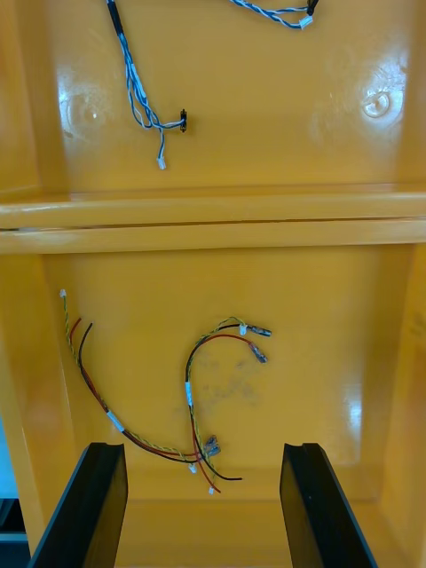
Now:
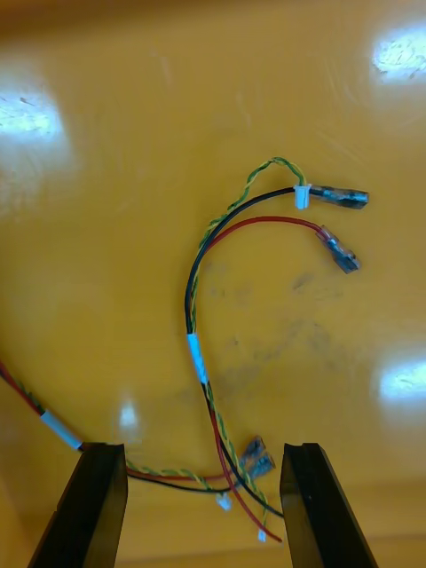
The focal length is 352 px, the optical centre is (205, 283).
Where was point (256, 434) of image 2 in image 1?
[213, 434]
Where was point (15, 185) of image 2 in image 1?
[117, 309]
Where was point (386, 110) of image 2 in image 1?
[281, 299]
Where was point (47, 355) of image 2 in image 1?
[116, 383]
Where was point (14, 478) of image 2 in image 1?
[84, 444]
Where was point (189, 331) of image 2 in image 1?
[186, 380]
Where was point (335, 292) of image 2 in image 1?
[256, 370]
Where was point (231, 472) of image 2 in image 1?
[198, 452]
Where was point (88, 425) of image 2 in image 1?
[129, 420]
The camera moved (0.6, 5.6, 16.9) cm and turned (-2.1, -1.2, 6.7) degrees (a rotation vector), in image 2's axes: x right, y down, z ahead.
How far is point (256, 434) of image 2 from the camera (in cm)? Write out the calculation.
Match in image 1: (213, 434)
Lens distortion: small
Without the rotation = (213, 434) rotated by (2.1, 1.2, -6.7) degrees = (237, 417)
Parallax in x = 237 − 256 = -19 px
Pixels from centre = 237 − 205 = 32 px
Depth = (focal length × move right − pixels from centre × move ahead) / parallax = (352 × 0.6 − 32 × 16.9) / (-19) = (211.2 − 540.8) / (-19) = -329.6 / (-19) = 17.3 cm
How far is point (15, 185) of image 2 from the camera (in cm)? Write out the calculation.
Match in image 1: (117, 309)
Lens distortion: small
Without the rotation = (117, 309) rotated by (2.1, 1.2, -6.7) degrees = (128, 306)
Parallax in y = 306 − 185 = 121 px
Pixels from centre = 306 − 283 = 23 px
Depth = (focal length × move down − pixels from centre × move ahead) / parallax = (352 × 5.6 − 23 × 16.9) / 121 = (1971.2 − 388.7) / 121 = 1582.5 / 121 = 13.1 cm
